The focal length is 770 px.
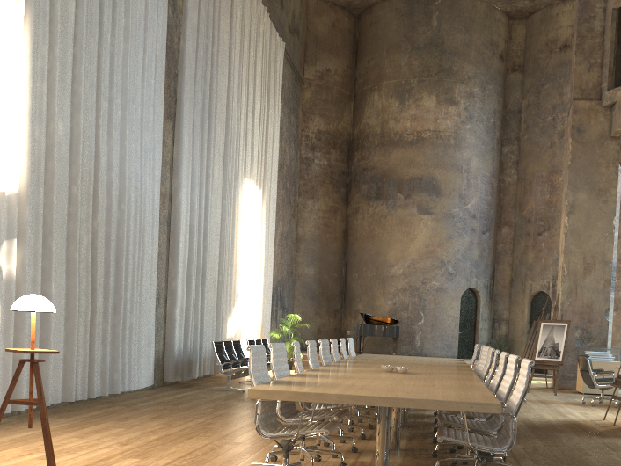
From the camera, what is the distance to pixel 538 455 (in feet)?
24.2

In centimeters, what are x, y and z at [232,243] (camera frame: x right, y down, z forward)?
(-167, 23, 1695)

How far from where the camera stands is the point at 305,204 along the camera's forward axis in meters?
25.5

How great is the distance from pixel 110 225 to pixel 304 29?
53.8 ft

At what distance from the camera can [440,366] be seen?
9214mm

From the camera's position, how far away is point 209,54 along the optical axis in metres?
15.2

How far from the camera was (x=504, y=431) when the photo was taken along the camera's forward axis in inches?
210

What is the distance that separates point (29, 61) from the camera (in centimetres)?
885

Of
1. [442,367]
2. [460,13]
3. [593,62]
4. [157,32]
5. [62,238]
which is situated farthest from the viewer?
[460,13]

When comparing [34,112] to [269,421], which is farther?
[34,112]

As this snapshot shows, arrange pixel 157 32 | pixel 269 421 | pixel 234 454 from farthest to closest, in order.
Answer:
pixel 157 32 > pixel 234 454 > pixel 269 421

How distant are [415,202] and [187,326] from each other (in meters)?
12.2

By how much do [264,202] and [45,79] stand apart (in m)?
10.8

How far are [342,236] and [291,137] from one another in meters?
4.10

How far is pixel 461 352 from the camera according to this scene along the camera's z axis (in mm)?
24425

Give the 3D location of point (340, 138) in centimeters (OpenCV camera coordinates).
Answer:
(102, -307, 2644)

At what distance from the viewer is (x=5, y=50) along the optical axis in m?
8.41

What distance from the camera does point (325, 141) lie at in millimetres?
25959

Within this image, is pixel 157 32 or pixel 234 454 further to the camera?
pixel 157 32

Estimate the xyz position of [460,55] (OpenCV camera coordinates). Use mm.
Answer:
(4678, -5427, 25058)

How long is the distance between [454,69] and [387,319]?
813 cm

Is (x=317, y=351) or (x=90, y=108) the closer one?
(x=90, y=108)

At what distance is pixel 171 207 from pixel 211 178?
77.4 inches
